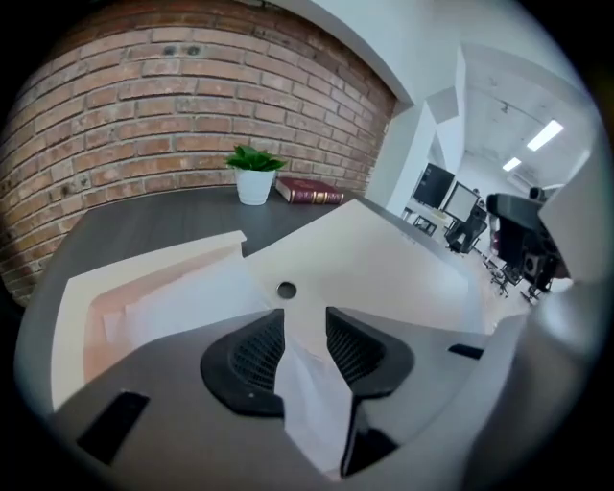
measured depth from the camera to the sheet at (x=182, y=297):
129 mm.
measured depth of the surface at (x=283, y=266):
214 mm.
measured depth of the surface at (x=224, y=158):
411 mm.
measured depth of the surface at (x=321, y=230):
276 mm.
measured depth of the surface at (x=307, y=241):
255 mm.
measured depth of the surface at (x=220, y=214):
312 mm.
